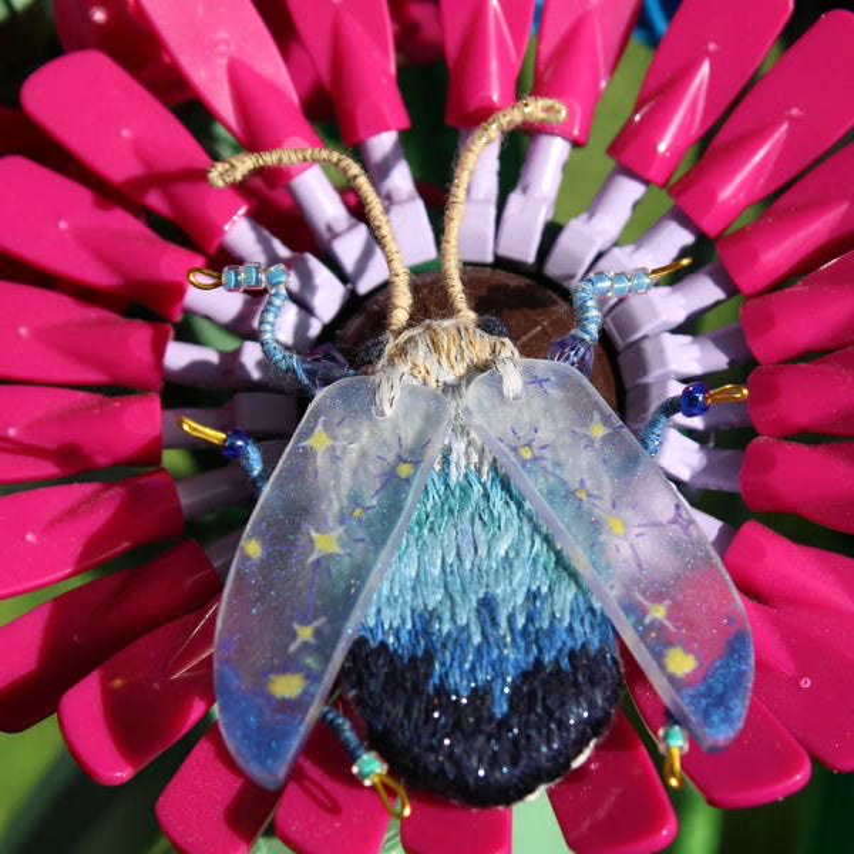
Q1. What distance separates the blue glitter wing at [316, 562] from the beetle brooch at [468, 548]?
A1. 1.2 centimeters

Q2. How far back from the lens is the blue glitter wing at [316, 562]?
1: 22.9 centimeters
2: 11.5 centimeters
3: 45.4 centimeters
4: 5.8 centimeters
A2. 2

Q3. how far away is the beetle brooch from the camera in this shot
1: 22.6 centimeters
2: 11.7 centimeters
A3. 2

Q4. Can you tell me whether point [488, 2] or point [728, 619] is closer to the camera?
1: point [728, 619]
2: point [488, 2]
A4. 1

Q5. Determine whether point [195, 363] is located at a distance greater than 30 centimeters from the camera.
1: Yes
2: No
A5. 2

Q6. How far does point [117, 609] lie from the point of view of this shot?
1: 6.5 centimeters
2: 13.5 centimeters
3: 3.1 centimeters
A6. 2

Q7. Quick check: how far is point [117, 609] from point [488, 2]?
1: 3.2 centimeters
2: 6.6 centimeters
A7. 2

